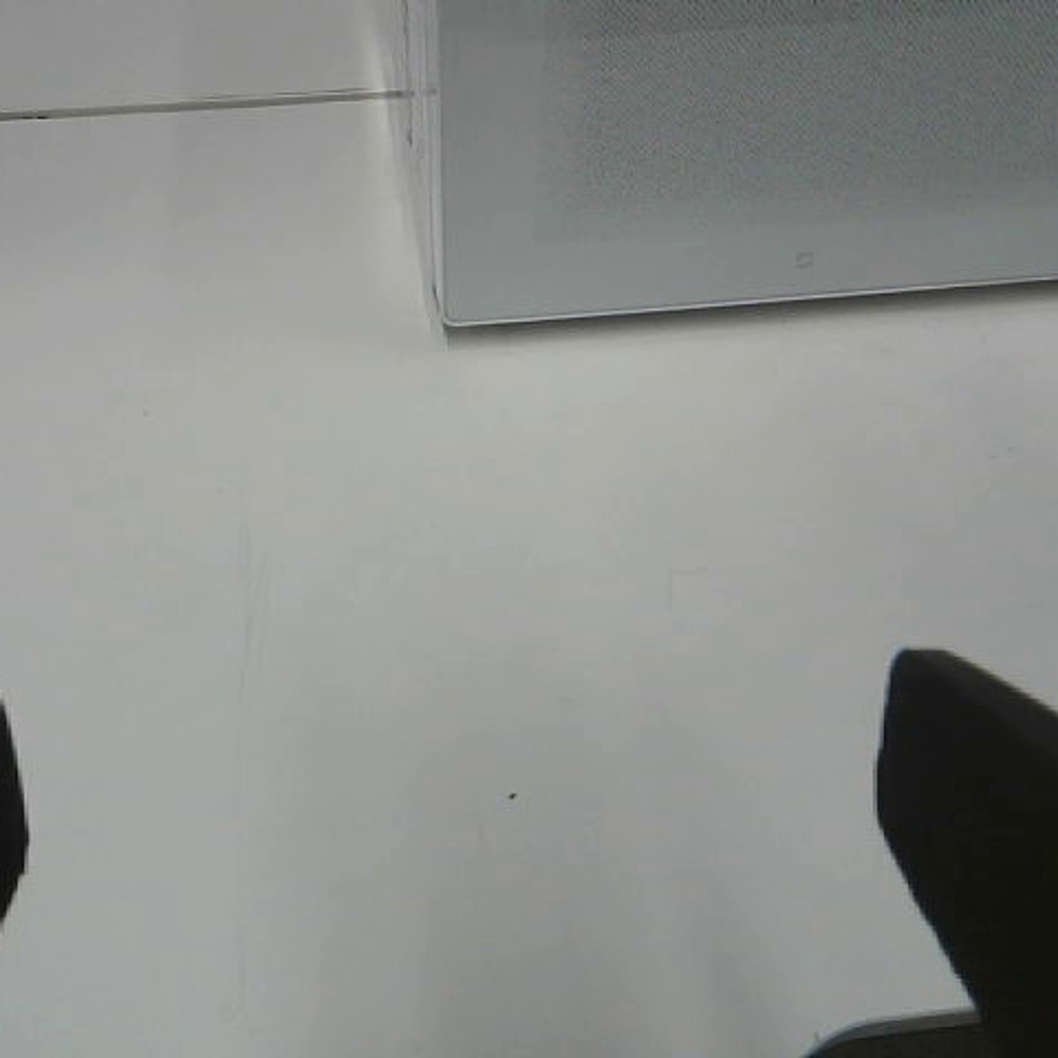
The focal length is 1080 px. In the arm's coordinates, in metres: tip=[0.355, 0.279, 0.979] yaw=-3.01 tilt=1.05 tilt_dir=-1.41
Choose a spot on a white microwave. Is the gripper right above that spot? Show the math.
White microwave: pixel (624, 155)
Where the gripper would land: below the image
Gap right in the image ≈ 0.070 m
Gap up in the image ≈ 0.354 m
Image right, in the arm's axes = (cos(yaw), sin(yaw)) = (cos(-3.01), sin(-3.01)) = (-0.991, -0.131)
Image up, in the arm's axes = (-sin(yaw), cos(yaw)) = (0.131, -0.991)
Move = gap right × image right + gap up × image up = 0.070 × (-0.991, -0.131) + 0.354 × (0.131, -0.991) = (-0.023, -0.360) m
Goal = tip + move = (0.355, 0.279) + (-0.023, -0.360) = (0.332, -0.081) m
Length of the move = √((-0.023)² + (-0.360)²) = 0.361 m
Lined up (within 0.02 m)? 0.361 ≥ 0.02, so no
